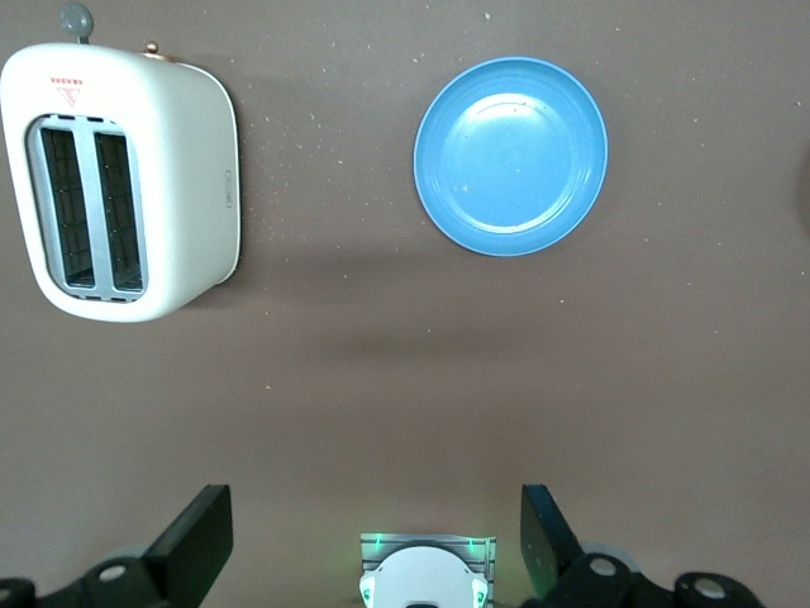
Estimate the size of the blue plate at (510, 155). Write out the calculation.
Real size ≈ 19.7 cm
Opposite edges: (510, 57), (510, 255)
Size in pixels = 255 - 57 = 198 px
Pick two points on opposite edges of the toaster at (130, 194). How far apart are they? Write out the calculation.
Real size ≈ 21.3 cm
Opposite edges: (108, 48), (149, 319)
Size in pixels = sqrt((149 - 108)^2 + (319 - 48)^2) = 274 px
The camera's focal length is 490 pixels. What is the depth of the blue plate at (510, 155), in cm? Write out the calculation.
Depth = focal length * real size / size in pixels = 490 * 19.7 / 198 = 48.8 cm
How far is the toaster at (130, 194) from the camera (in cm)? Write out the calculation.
Depth = focal length * real size / size in pixels = 490 * 21.3 / 274 = 38.1 cm
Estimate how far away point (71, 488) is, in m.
0.693
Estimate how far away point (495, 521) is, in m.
0.689
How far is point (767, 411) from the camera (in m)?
0.619
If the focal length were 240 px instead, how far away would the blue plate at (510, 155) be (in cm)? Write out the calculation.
Depth = focal length * real size / size in pixels = 240 * 19.7 / 198 = 23.9 cm
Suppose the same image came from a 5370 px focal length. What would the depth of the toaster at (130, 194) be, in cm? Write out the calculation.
Depth = focal length * real size / size in pixels = 5370 * 21.3 / 274 = 417.4 cm
